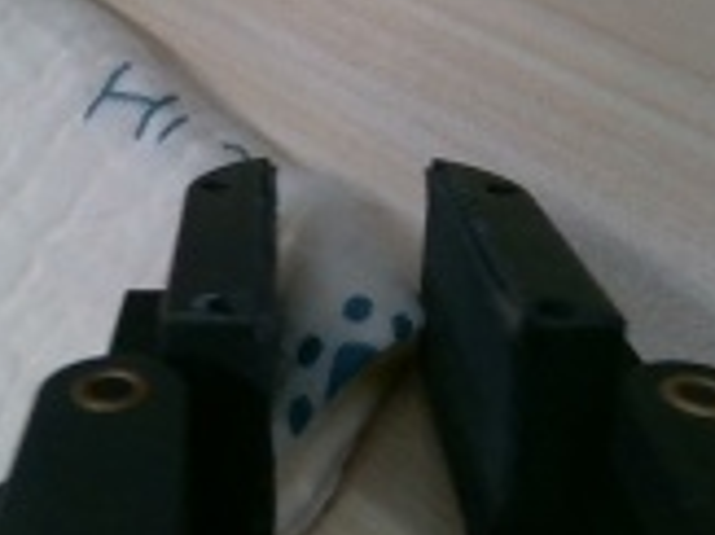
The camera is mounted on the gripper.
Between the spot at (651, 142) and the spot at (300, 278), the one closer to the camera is the spot at (300, 278).
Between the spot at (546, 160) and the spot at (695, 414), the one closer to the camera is the spot at (695, 414).
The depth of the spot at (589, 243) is 115mm.
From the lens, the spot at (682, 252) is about 113mm away.
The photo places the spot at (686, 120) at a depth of 118mm.
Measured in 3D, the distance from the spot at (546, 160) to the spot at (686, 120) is 17mm.
